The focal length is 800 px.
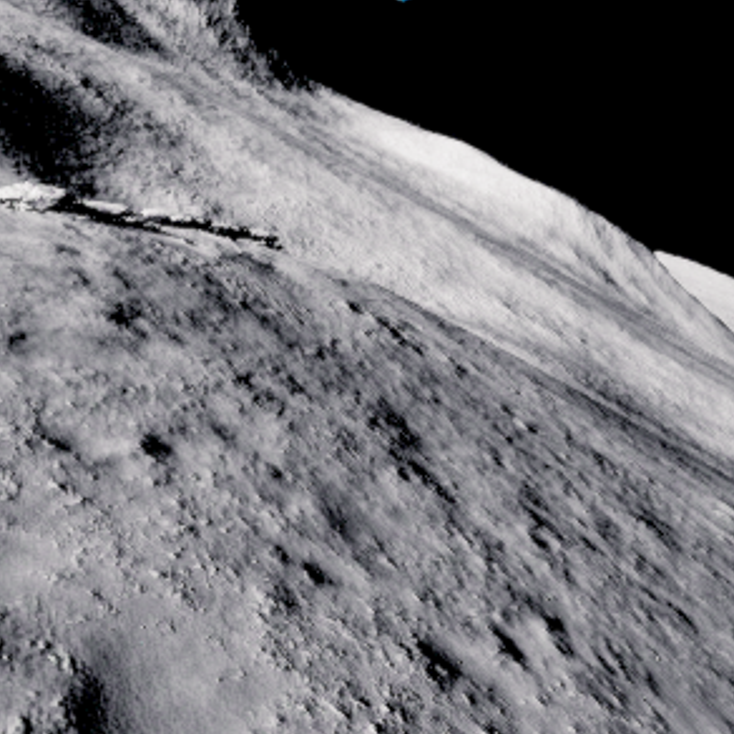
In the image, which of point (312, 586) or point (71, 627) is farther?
point (312, 586)

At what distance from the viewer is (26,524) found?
262 inches

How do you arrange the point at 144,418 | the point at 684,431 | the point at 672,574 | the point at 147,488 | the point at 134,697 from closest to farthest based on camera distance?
the point at 134,697 → the point at 147,488 → the point at 144,418 → the point at 672,574 → the point at 684,431

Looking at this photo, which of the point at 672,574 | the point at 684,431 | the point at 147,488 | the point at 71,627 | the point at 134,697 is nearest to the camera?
the point at 134,697

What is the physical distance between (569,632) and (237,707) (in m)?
4.41

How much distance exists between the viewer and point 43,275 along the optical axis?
496 inches

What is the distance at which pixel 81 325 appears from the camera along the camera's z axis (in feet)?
37.0

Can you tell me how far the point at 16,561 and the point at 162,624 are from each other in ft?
3.64

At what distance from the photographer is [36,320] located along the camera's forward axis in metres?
10.7

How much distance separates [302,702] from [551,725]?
2.38 meters

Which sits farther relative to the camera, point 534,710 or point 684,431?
point 684,431

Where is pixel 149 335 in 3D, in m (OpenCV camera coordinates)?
(-3.01, -0.48, 12.06)

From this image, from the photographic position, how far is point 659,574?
38.9ft

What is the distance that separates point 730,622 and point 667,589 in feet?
3.31

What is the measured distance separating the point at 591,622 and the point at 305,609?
3918 mm

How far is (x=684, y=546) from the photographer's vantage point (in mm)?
13830

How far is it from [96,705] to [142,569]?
1.54m

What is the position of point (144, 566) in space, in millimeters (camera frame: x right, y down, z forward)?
(-1685, 1556, 6740)

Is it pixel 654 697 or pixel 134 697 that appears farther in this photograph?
pixel 654 697

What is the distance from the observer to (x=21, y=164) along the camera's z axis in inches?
2850

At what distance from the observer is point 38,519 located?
22.3ft

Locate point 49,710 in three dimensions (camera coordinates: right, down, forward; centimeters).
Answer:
(-177, 196, 506)

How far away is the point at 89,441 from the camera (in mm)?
8323
